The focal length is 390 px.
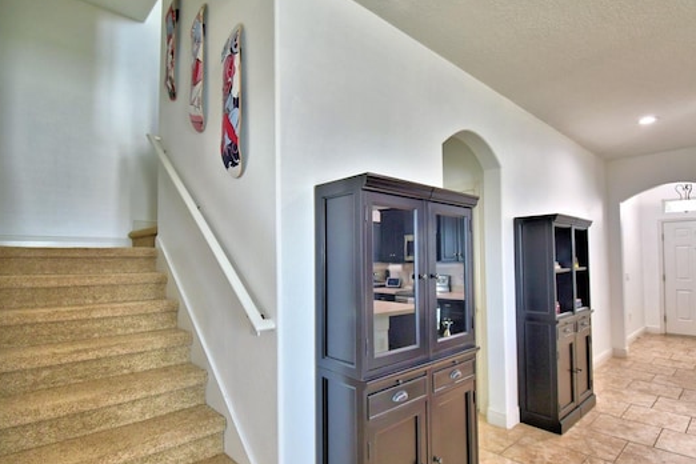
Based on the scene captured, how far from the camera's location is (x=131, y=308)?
267cm

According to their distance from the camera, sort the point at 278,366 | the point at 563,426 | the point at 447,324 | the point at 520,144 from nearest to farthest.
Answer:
the point at 278,366
the point at 447,324
the point at 563,426
the point at 520,144

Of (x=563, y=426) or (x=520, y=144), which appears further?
(x=520, y=144)

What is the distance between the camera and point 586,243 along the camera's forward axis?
4024 millimetres

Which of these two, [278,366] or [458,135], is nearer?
[278,366]

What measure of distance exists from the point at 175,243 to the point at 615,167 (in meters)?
5.87

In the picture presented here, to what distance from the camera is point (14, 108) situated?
11.8 feet

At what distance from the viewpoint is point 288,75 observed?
194 centimetres

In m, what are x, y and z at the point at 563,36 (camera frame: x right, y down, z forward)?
(1.41, -1.27, 2.59)

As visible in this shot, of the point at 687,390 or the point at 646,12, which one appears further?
the point at 687,390

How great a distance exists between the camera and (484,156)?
135 inches

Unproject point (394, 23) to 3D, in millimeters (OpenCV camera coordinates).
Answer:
(286, -1281, 2467)

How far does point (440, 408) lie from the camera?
2.04 m

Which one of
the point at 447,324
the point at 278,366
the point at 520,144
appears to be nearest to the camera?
the point at 278,366

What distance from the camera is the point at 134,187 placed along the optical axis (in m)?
4.21

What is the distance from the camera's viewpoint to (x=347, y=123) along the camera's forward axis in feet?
7.14

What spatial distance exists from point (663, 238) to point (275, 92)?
7.82m

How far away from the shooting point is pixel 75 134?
153 inches

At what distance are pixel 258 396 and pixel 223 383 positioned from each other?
40 centimetres

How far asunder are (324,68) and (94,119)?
3079 millimetres

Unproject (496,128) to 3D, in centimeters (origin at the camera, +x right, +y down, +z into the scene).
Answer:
(129, -89, 341)

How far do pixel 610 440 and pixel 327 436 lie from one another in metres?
2.59

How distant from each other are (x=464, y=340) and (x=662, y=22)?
2307 millimetres
